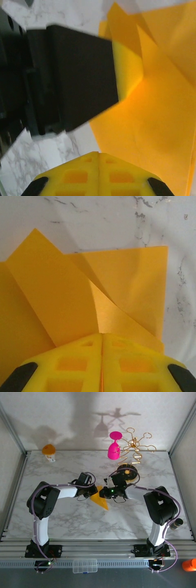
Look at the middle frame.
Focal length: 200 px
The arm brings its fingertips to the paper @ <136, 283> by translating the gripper 1 inch right, 1 inch up and 1 inch forward.
